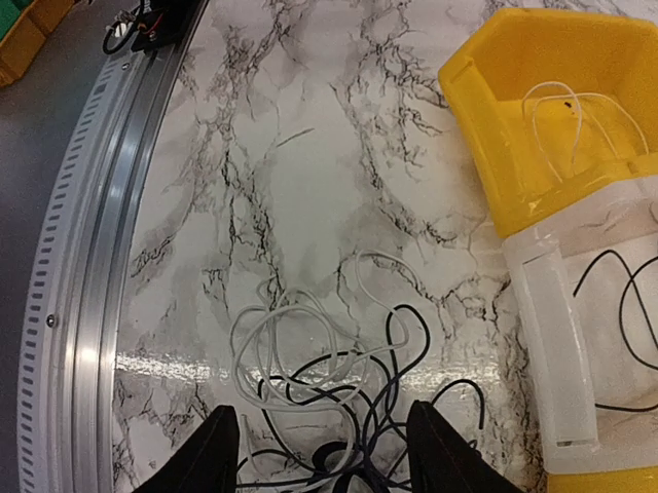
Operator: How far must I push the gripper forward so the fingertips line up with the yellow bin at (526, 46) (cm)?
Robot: ~15 centimeters.
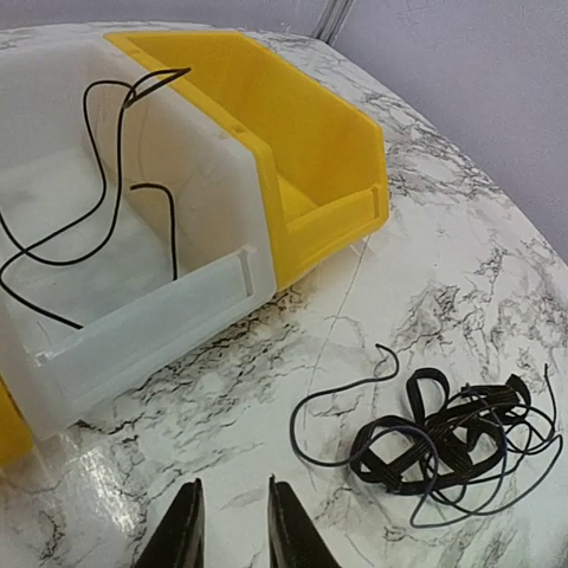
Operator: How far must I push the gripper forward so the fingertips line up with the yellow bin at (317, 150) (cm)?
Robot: ~21 centimeters.
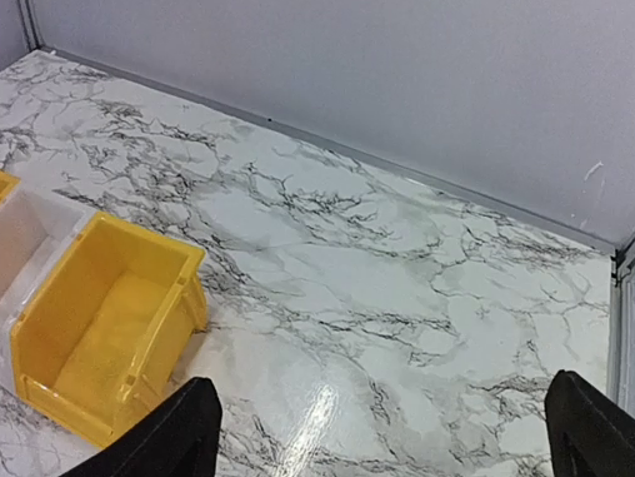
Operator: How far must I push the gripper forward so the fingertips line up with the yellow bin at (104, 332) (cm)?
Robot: ~17 centimeters.
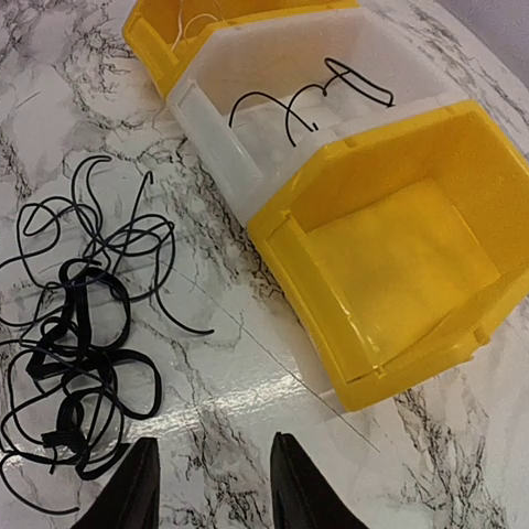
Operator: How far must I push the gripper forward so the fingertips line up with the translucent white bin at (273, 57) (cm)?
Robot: ~23 centimeters.
